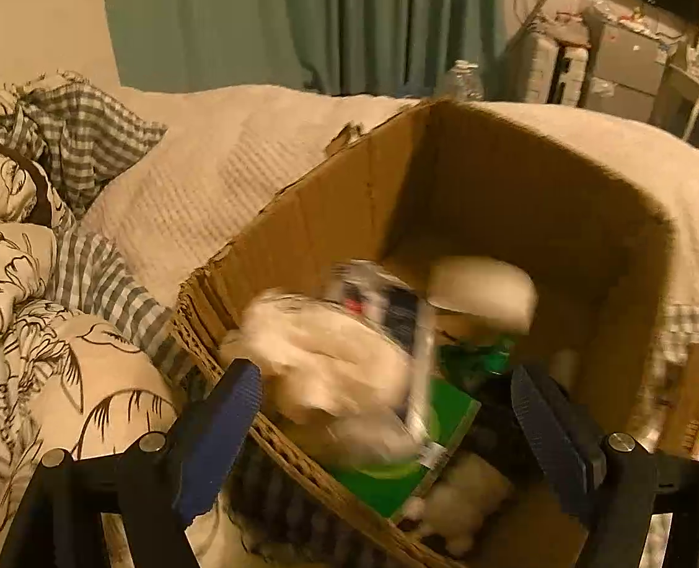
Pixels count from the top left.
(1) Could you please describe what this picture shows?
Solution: An open cardboard box holding assorted items, some of them blurred, sits on a bed between the two jaws of a gripper, with a blue-green curtain in the background.
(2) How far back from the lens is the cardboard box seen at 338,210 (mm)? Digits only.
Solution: 267
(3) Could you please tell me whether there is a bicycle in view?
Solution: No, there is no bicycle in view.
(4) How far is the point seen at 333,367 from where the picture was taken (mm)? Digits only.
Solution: 174
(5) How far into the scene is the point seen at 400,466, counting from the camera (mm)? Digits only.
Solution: 184
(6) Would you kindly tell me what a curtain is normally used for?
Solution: A curtain is normally used to cover a window for privacy or to block light.
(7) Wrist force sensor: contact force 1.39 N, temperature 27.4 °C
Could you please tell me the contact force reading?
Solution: It is 1.39 N.
